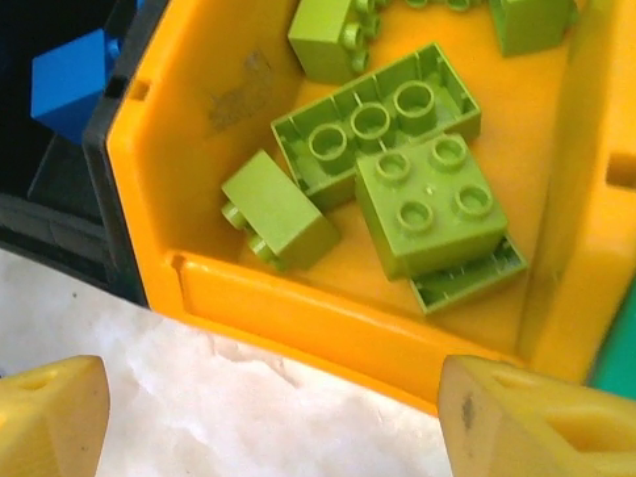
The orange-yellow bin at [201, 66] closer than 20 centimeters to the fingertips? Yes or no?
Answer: yes
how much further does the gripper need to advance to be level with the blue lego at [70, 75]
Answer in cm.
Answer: 15.1
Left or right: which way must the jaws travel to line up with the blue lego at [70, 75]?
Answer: left
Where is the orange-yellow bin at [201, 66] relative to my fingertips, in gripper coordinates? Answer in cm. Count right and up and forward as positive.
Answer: (-2.1, 3.8, 8.5)
